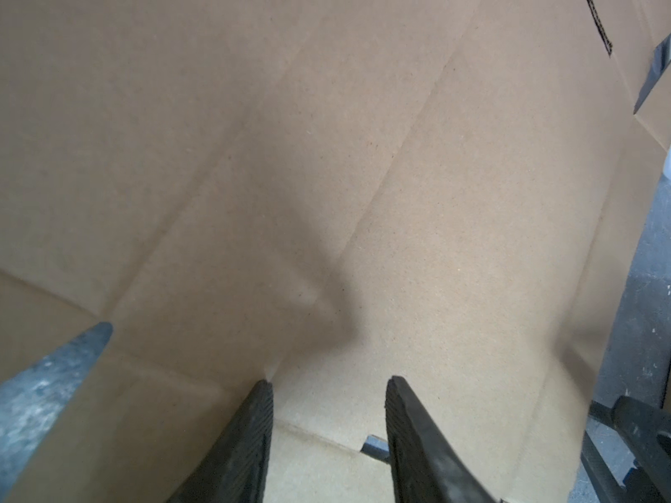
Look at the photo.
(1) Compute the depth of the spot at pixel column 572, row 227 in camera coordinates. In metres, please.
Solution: I'd estimate 0.187 m.
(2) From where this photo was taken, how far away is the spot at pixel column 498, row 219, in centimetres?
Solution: About 15.0 cm from the camera.
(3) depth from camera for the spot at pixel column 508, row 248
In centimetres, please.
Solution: 15.4 cm.
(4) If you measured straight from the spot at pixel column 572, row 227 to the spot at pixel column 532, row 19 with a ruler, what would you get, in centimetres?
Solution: Best guess: 12.1 cm.
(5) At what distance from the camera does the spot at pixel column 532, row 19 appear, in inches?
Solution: Looks like 6.2 in.
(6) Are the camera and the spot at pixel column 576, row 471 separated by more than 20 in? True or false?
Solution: false
